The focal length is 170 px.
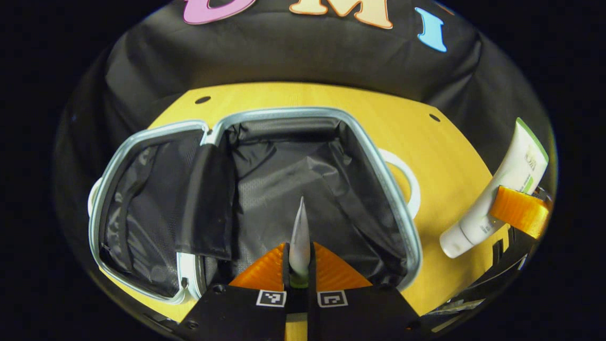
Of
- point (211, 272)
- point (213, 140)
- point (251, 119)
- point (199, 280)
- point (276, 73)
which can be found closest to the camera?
point (199, 280)

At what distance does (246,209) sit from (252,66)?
1.646 feet

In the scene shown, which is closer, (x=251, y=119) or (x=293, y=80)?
(x=251, y=119)

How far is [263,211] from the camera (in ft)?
0.68

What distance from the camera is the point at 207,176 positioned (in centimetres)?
16.8

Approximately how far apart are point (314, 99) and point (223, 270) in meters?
0.47

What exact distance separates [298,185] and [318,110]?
0.470ft

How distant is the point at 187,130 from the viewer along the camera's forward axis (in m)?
0.23

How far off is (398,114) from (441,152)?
0.19 m

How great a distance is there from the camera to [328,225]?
0.20 m

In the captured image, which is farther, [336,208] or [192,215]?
[336,208]

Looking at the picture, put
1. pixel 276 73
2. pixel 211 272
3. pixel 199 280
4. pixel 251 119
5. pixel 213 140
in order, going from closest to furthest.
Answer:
pixel 199 280 < pixel 211 272 < pixel 213 140 < pixel 251 119 < pixel 276 73

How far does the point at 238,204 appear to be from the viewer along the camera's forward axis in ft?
0.68

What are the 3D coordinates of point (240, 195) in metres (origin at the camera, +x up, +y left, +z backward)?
(-0.038, 0.083, -0.214)

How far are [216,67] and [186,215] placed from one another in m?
0.55

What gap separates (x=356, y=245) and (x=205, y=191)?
0.19m

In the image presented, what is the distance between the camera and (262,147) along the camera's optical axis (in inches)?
10.80

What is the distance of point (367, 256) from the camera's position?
16.7 centimetres

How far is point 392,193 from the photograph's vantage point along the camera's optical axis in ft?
0.55

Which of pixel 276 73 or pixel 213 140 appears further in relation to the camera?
pixel 276 73

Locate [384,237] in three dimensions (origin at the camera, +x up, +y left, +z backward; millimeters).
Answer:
(-85, -93, -162)

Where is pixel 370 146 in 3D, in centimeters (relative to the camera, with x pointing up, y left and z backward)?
(3.7, -9.1, -21.2)

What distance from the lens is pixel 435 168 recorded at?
1.001ft
